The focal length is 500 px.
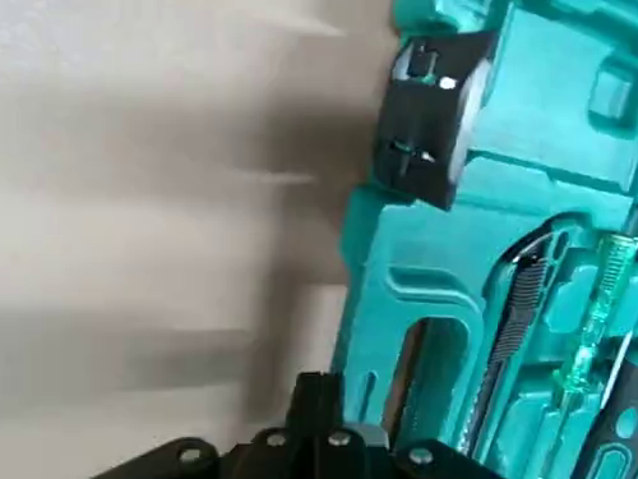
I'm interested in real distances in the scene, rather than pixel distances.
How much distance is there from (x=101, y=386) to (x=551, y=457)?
0.678ft

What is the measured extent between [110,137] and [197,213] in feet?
0.11

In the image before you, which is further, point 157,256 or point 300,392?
point 157,256

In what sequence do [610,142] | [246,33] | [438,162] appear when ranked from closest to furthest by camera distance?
[438,162] < [246,33] < [610,142]

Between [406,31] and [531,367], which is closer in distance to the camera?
[406,31]

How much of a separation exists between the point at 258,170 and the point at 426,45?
6.4 cm

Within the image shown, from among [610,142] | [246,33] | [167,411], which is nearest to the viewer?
[246,33]

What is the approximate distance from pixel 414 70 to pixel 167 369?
0.410 feet

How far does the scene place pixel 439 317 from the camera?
18.4 centimetres

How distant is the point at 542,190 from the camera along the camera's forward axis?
0.18 metres

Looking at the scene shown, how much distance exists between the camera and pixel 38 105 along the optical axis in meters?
0.14

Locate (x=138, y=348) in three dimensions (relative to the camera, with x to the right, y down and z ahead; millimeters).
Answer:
(-59, 35, 165)

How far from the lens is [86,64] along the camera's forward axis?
0.14 m

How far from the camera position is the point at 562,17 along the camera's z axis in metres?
0.17

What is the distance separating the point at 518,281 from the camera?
0.631ft

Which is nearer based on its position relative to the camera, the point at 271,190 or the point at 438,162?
the point at 438,162

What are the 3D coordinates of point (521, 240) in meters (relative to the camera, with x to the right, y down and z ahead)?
(0.079, 0.000, 0.189)

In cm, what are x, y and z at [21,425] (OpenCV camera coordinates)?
(-9.3, 5.8, 15.9)

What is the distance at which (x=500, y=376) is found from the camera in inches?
8.19

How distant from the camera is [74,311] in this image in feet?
0.51

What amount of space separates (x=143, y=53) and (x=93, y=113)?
0.070 ft

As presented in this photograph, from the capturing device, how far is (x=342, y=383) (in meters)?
0.14

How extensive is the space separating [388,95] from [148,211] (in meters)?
0.08
